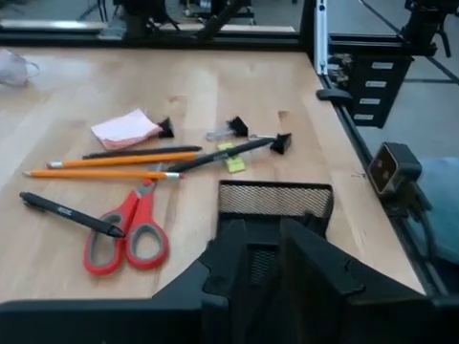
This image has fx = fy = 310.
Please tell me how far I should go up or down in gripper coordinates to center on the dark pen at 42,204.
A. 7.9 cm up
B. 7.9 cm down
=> B
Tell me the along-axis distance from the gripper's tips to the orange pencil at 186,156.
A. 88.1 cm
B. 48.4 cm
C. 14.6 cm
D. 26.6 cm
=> D
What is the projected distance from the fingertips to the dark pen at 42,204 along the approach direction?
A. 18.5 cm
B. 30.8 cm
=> A
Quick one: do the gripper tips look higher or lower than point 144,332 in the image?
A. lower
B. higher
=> B
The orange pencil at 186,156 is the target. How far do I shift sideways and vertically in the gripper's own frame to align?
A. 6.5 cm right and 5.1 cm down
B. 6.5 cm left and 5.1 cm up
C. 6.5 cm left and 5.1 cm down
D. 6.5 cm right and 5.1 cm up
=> C
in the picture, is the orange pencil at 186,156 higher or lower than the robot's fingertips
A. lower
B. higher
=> B
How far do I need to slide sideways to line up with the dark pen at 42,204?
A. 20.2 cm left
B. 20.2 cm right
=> A
